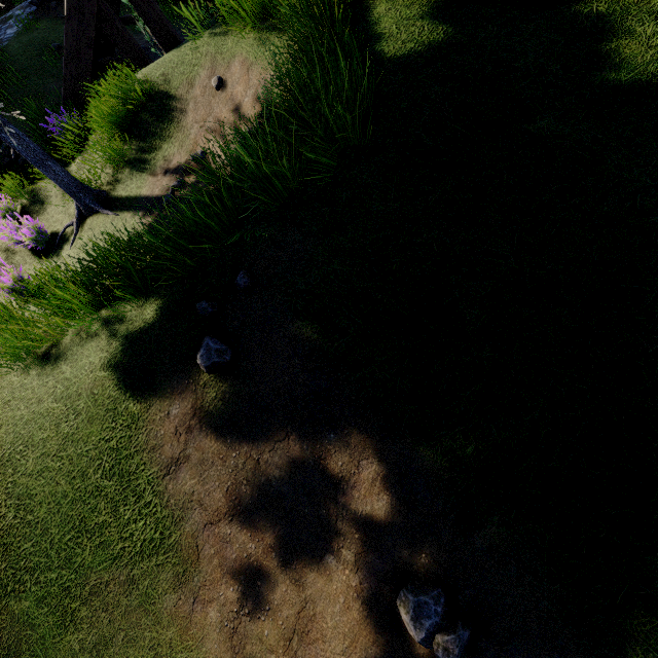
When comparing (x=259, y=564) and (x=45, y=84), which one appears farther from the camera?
(x=45, y=84)

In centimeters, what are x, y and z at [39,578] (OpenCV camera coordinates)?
(-259, 223, 295)

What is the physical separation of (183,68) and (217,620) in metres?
7.47

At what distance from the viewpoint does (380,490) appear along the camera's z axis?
2.39m

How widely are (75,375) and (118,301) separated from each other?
910 mm

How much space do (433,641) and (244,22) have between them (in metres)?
7.46

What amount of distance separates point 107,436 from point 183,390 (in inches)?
35.4

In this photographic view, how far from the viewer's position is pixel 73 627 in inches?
110

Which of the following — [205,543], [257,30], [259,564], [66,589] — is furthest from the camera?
[257,30]

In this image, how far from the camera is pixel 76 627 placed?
278 cm

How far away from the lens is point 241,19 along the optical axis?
192 inches

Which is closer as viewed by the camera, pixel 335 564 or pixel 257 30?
pixel 335 564

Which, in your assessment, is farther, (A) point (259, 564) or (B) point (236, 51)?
(B) point (236, 51)

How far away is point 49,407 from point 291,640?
10.5 feet

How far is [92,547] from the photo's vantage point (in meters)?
2.91

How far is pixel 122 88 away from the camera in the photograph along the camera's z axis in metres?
5.69

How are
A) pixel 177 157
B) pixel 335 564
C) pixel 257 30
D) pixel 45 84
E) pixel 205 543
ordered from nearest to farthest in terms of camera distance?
pixel 335 564
pixel 205 543
pixel 257 30
pixel 177 157
pixel 45 84

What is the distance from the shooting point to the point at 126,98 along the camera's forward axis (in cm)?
604

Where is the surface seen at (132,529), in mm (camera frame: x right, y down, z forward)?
(-1708, 1743, 2854)

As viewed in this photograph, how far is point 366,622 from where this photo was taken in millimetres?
2135

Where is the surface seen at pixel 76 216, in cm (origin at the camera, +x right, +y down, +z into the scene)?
(-471, -210, 613)

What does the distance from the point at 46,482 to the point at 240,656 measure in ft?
7.83

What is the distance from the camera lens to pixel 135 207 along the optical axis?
5422mm
